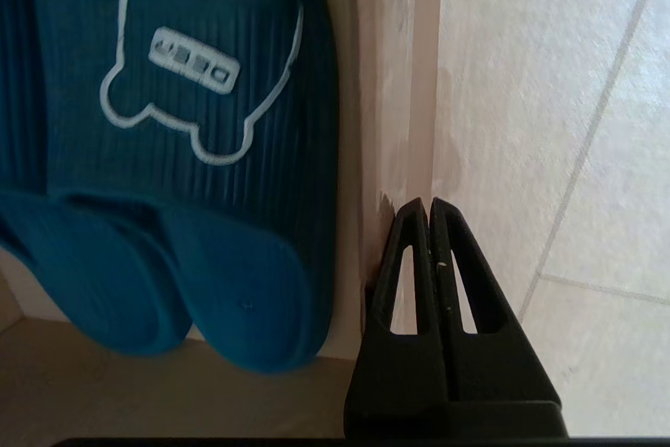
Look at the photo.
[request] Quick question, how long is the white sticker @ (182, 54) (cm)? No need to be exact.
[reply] 3 cm
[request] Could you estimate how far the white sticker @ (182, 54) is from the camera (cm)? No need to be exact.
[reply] 15 cm
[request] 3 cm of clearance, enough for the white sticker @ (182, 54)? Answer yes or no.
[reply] Yes
